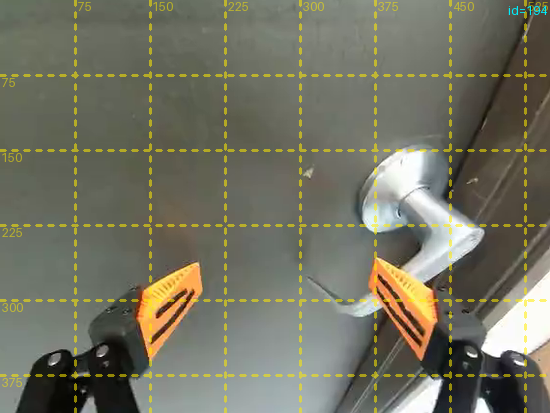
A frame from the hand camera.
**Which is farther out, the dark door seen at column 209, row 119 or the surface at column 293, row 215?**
the surface at column 293, row 215

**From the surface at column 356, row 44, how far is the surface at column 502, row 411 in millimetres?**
about 190 millimetres

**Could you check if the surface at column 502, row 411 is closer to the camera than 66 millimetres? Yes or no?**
no

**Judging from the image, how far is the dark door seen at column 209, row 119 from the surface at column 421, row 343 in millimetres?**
about 167 millimetres

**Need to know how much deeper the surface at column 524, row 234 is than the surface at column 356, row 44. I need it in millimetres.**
about 39 millimetres

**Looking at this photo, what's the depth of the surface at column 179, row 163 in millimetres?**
about 142 millimetres

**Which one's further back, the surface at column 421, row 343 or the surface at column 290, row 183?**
the surface at column 290, row 183

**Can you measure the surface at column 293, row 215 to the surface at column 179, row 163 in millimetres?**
about 90 millimetres

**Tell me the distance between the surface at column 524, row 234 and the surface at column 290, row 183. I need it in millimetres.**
about 190 millimetres

